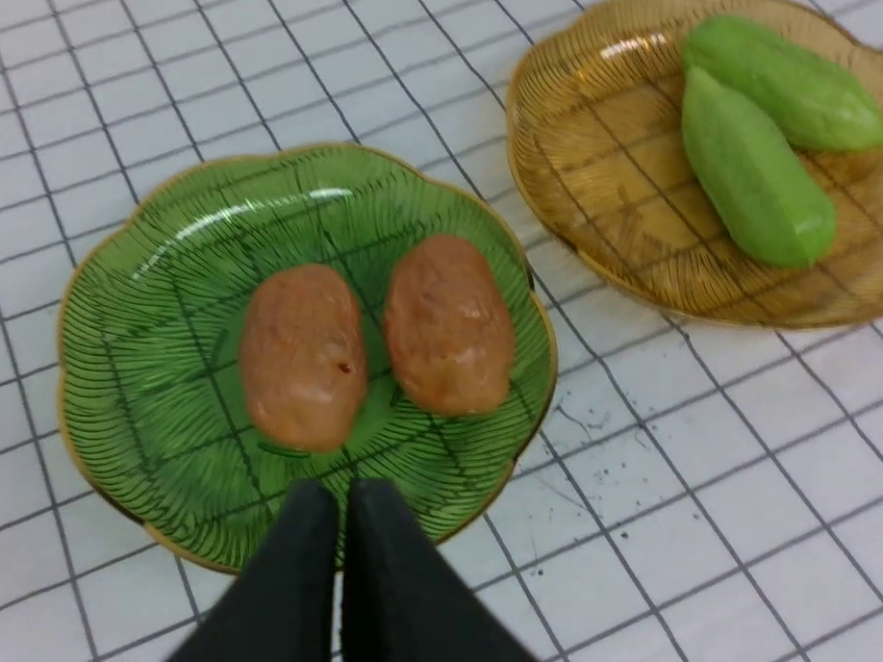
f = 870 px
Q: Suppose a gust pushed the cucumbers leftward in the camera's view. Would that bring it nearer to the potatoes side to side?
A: yes
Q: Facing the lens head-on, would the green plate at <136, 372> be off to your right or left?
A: right
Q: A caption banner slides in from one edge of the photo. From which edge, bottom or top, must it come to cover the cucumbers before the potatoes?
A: top
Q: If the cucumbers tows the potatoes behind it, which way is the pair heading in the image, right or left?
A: right
